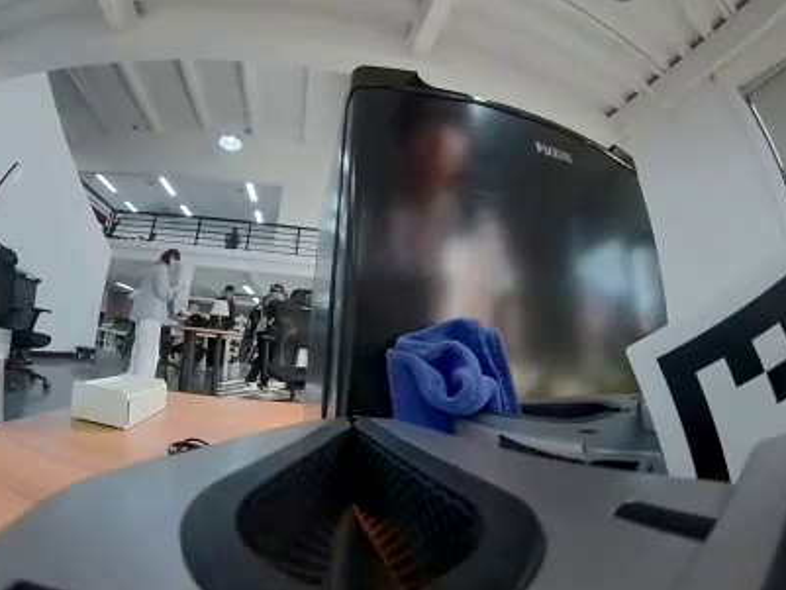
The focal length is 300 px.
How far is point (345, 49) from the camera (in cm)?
153.8
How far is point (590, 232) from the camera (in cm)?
25.2
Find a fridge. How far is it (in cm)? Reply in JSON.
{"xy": [463, 204], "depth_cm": 23.0}
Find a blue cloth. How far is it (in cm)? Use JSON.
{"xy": [445, 369], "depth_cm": 15.7}
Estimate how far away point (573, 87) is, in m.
1.812
